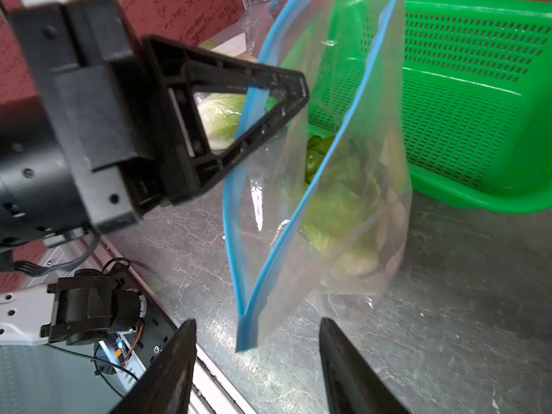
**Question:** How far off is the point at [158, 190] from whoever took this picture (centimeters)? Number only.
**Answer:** 9.7

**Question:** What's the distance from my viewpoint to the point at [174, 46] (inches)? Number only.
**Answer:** 3.6

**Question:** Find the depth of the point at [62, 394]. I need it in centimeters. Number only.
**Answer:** 38.6

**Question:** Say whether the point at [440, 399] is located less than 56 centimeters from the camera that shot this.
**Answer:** Yes.

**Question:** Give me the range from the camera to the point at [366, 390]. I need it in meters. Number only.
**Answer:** 0.065

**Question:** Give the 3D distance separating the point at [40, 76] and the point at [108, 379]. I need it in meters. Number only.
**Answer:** 0.501

